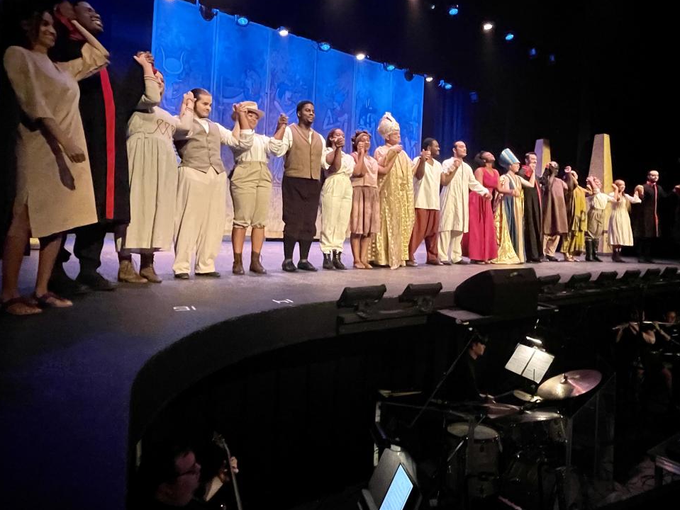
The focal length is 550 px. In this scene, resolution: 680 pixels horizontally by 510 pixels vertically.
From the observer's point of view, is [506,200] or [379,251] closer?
[379,251]

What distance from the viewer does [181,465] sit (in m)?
2.31

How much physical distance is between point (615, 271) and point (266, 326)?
506 centimetres

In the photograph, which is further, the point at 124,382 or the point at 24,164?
the point at 24,164

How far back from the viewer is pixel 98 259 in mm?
3780

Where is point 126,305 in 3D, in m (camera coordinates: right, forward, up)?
(-1.17, 3.15, -0.27)

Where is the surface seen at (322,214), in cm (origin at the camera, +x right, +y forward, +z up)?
(-17, 560, 42)

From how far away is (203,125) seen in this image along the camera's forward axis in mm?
4274

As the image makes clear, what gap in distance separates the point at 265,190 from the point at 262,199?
88mm

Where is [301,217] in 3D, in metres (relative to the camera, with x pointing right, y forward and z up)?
(-0.35, 5.25, 0.37)

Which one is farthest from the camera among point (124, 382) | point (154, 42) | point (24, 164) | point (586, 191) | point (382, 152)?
point (586, 191)

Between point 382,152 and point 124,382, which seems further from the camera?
point 382,152

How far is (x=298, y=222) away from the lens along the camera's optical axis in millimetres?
5266

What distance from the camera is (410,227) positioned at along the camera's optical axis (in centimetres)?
640

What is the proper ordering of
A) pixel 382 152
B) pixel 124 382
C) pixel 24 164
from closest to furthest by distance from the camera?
pixel 124 382 < pixel 24 164 < pixel 382 152

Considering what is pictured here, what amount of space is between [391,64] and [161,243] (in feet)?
19.9

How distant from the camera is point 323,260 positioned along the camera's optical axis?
6.02m

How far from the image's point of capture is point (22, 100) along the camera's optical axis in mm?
2631

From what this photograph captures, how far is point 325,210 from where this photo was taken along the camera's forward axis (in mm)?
5558

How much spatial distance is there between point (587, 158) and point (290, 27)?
769 centimetres

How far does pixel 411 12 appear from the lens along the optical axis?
8.63 m

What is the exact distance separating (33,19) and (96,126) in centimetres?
70

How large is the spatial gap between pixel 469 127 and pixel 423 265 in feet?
17.7
